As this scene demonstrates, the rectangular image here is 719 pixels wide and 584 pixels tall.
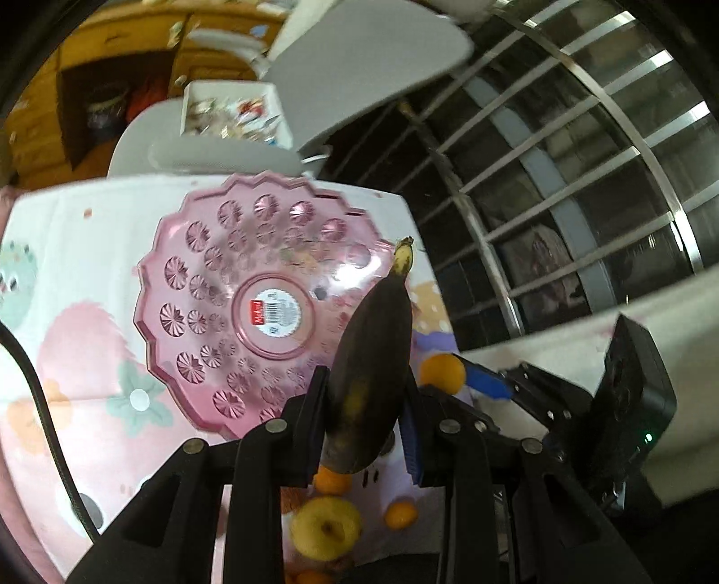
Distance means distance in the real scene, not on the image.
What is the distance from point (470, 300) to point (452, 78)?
0.525 meters

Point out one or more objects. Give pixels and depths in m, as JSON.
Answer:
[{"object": "apple", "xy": [326, 528], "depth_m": 0.188}, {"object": "blackened banana", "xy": [372, 359], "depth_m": 0.089}]

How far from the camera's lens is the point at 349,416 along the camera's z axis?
0.286 feet

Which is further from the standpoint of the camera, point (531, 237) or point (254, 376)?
point (531, 237)

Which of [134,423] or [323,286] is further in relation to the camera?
[323,286]

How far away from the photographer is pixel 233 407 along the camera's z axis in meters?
0.194

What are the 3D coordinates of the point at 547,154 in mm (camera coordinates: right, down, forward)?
(347, -275, 362)

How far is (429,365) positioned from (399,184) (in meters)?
0.589

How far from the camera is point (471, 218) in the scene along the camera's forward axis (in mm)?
504

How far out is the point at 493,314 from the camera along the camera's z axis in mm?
501

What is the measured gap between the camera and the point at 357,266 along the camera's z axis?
326mm

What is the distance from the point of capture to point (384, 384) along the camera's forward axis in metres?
0.089

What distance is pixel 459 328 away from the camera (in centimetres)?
57.5

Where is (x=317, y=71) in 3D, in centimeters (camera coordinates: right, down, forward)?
(-8.7, -49.7, 42.9)

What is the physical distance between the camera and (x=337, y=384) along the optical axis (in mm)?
93

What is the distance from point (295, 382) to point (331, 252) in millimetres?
155

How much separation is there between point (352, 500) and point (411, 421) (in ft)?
0.838
